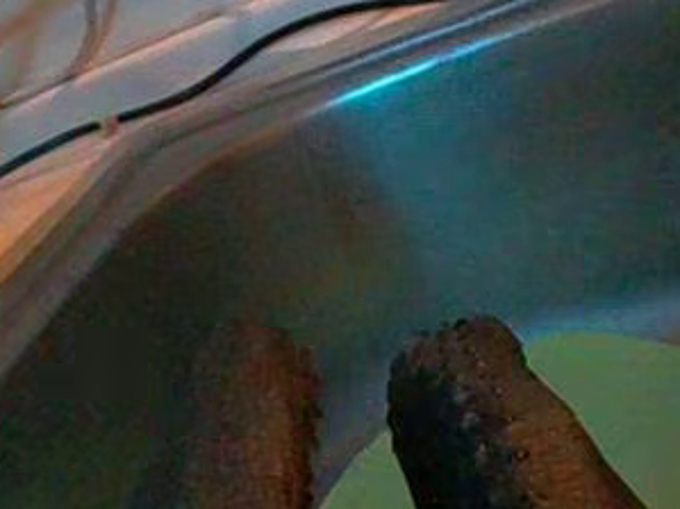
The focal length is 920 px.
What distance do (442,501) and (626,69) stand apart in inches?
14.08

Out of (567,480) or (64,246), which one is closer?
(567,480)

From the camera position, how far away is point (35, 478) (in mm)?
283

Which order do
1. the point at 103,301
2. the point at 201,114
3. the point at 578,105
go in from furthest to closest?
the point at 201,114, the point at 578,105, the point at 103,301

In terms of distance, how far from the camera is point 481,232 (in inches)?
17.29

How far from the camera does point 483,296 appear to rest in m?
0.450

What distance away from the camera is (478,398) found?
0.270 ft

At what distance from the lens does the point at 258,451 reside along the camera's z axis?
7.5cm

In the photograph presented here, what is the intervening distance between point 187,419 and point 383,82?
0.360 m

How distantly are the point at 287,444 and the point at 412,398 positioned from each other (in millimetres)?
18

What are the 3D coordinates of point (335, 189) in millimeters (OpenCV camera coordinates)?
(-3, -31, 433)

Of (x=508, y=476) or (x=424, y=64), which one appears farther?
(x=424, y=64)

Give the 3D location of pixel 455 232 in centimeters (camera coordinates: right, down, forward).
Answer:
(5.5, -1.0, 44.0)

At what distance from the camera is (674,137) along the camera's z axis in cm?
41.0

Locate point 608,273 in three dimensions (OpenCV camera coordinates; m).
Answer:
(0.127, 0.009, 0.439)

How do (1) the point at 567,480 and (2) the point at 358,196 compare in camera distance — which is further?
(2) the point at 358,196

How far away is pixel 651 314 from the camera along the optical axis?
43.7 cm

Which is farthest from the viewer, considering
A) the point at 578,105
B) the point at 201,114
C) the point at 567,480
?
the point at 201,114

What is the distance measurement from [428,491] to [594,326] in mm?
379

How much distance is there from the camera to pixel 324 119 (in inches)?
16.90

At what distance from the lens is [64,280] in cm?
34.5

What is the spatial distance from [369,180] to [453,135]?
0.145ft

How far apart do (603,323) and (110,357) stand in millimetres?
237
